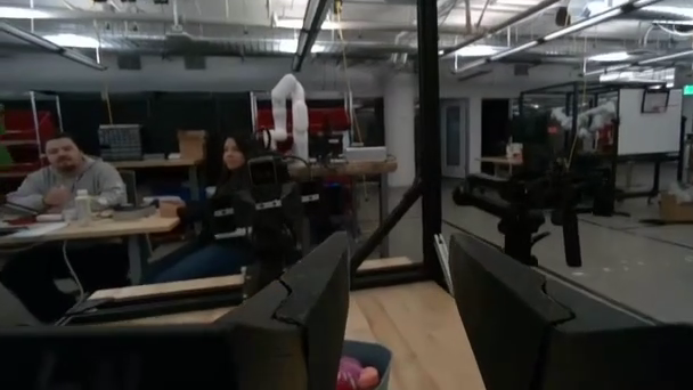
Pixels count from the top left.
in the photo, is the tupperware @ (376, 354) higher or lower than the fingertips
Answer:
lower
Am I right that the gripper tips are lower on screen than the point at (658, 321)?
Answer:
no
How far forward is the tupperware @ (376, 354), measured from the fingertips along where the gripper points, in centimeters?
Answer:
28.0
